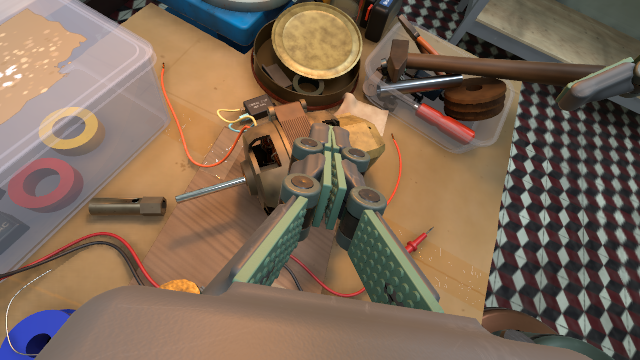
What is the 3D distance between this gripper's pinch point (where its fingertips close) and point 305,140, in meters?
0.027

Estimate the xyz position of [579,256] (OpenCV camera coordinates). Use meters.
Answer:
(1.169, 0.345, 1.250)

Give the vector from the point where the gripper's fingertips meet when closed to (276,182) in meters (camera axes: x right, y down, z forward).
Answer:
(-0.043, 0.018, 0.079)

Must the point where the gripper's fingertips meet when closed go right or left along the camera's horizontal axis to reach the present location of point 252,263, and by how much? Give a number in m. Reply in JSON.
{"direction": "left", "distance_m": 0.022}

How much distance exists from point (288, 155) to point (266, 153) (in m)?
0.091

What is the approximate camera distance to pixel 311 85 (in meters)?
0.425

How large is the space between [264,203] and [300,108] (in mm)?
101

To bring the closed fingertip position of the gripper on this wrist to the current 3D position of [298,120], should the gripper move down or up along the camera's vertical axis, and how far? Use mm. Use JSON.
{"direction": "up", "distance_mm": 41}

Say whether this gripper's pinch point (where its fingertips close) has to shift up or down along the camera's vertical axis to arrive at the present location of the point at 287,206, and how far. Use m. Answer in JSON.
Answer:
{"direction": "down", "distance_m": 0.025}

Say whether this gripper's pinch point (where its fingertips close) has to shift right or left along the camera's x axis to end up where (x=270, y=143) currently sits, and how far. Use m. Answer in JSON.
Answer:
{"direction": "left", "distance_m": 0.054}

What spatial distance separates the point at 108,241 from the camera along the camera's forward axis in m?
0.293

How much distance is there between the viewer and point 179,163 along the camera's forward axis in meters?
0.340

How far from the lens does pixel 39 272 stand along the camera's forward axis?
271mm

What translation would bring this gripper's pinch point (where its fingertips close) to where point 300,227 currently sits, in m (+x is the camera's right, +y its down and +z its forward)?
(-0.012, 0.034, -0.062)

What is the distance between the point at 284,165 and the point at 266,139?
0.194 ft

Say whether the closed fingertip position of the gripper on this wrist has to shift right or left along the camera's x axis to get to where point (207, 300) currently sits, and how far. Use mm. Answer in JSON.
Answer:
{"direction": "left", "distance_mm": 22}

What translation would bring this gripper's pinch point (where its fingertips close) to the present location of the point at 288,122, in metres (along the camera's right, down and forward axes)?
(-0.034, -0.039, 0.095)

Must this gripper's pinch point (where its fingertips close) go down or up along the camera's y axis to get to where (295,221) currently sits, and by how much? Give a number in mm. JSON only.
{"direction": "down", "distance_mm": 30}

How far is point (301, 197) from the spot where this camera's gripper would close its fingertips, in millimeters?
71

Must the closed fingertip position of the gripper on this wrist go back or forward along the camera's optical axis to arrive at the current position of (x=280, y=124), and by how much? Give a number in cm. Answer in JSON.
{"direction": "forward", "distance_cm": 9.5}
